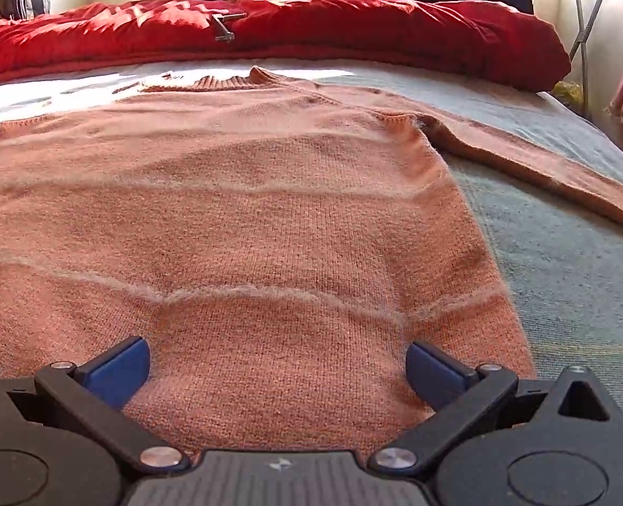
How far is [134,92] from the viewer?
46.1 cm

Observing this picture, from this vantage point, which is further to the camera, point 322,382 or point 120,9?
point 120,9

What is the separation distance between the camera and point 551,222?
26.1cm

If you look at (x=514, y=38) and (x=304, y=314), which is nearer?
(x=304, y=314)

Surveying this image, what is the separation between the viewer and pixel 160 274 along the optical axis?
0.180 metres

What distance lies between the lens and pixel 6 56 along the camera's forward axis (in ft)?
2.262

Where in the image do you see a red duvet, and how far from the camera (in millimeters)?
(240, 33), 701 millimeters

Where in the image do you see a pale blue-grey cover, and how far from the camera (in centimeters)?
(604,279), 21.6 centimeters

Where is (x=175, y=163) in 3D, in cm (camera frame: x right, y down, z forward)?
(-9.4, -6.3, 26.2)

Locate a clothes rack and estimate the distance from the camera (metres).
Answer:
[581,37], 1.672 metres

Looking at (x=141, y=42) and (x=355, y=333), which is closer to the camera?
(x=355, y=333)

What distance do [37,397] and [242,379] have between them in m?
0.076

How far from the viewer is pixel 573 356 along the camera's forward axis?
164mm

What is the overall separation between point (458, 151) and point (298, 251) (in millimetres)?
203

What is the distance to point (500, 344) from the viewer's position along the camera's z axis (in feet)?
0.506

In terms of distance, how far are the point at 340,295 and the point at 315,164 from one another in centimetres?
12.7

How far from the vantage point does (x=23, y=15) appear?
122.0 cm

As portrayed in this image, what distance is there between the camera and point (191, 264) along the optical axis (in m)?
0.186

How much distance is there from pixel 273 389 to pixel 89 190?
19.2 cm

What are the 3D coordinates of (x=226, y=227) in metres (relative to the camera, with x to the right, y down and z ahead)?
(-0.046, -0.014, 0.214)
